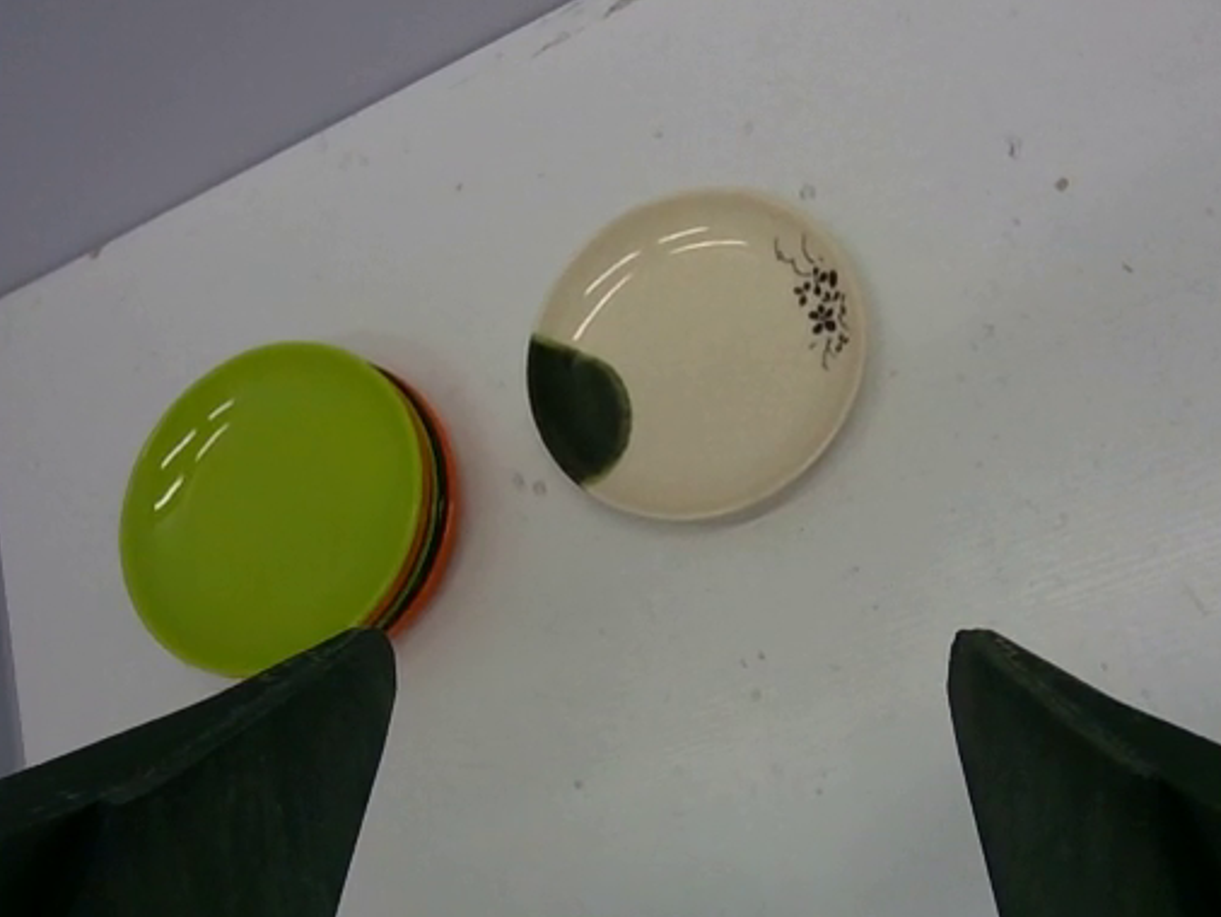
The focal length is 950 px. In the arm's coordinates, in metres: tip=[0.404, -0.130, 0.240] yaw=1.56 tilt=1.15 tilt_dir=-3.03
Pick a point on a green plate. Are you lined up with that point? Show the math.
Green plate: at (276, 483)
Where the gripper would land if lowered straight down: (844, 732)
Error right in the picture: about -0.253 m
Error up in the picture: about 0.114 m
Picture right, in the arm's axes = (cos(yaw), sin(yaw)) = (cos(1.56), sin(1.56)) = (0.011, 1.000)
Picture up, in the arm's axes = (-sin(yaw), cos(yaw)) = (-1.000, 0.011)
Move = error right * picture right + error up * picture up = -0.253 * (0.011, 1.000) + 0.114 * (-1.000, 0.011) = (-0.117, -0.252) m
New position = tip + move = (0.404, -0.130) + (-0.117, -0.252) = (0.287, -0.382) m
Length of the move = sqrt((-0.117)^2 + (-0.252)^2) = 0.278 m
Lined up (within 0.02 m)? 0.278 >= 0.02, so no
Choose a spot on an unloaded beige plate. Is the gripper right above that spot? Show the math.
Unloaded beige plate: at (693, 370)
Where the gripper would land if lowered straight down: (844, 732)
Error right in the picture: about -0.060 m
Error up in the picture: about 0.157 m
Picture right, in the arm's axes = (cos(yaw), sin(yaw)) = (cos(1.56), sin(1.56)) = (0.011, 1.000)
Picture up, in the arm's axes = (-sin(yaw), cos(yaw)) = (-1.000, 0.011)
Move = error right * picture right + error up * picture up = -0.060 * (0.011, 1.000) + 0.157 * (-1.000, 0.011) = (-0.158, -0.058) m
New position = tip + move = (0.404, -0.130) + (-0.158, -0.058) = (0.246, -0.188) m
Length of the move = sqrt((-0.158)^2 + (-0.058)^2) = 0.168 m
Lined up (within 0.02 m)? 0.168 >= 0.02, so no
